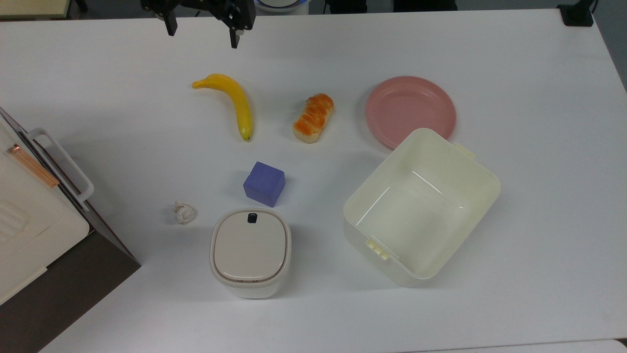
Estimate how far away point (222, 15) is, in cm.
57.3
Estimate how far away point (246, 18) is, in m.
0.576
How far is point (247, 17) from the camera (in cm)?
57.5
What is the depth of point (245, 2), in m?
0.555
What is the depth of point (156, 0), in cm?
59.3
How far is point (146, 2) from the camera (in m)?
0.581
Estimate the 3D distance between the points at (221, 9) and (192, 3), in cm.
3.7
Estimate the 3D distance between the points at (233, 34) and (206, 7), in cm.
5.8
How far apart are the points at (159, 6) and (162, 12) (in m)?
0.008
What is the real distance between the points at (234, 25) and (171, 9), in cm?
8.4
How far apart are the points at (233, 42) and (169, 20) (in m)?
0.092
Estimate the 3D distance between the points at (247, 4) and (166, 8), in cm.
11.3
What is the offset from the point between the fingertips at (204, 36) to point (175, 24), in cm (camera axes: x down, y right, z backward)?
-1.5, -4.0, 0.7
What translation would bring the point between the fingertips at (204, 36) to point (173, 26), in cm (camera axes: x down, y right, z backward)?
-1.1, -4.1, 1.1
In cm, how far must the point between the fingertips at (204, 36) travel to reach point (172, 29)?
4.4
